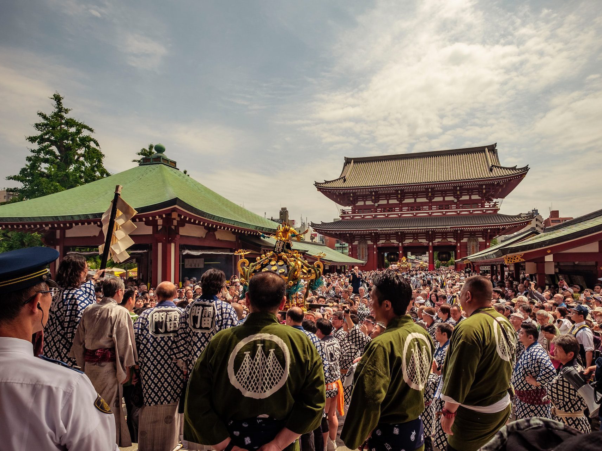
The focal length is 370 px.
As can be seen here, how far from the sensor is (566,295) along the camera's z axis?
9141 mm

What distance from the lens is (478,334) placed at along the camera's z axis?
2586 millimetres

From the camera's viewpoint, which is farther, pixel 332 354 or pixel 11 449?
pixel 332 354

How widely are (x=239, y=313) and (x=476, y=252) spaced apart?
27.3m

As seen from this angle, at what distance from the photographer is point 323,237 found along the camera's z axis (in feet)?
190

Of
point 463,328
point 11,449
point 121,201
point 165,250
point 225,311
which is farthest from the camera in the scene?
point 165,250

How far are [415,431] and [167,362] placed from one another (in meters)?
2.61

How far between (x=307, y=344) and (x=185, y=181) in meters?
15.8

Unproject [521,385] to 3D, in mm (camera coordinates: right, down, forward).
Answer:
(2258, 1639, 3661)

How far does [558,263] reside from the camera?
13.6 meters

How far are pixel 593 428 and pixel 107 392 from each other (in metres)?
5.70

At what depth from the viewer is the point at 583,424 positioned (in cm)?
335

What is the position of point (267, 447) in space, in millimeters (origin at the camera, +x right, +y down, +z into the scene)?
(-190, 1279, 2118)

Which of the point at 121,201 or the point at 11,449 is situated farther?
the point at 121,201

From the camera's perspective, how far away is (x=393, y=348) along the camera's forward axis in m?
2.30

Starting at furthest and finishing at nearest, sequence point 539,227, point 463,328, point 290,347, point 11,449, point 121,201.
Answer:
1. point 539,227
2. point 121,201
3. point 463,328
4. point 290,347
5. point 11,449

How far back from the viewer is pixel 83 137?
2526cm

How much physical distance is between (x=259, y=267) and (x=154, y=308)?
3.13 meters

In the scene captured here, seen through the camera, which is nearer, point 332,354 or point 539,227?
point 332,354

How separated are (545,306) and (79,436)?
26.7 ft

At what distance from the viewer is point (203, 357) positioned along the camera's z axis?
2210mm

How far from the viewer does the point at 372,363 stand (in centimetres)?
222

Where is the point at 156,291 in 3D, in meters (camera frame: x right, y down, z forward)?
(-1.53, 0.70, 3.95)
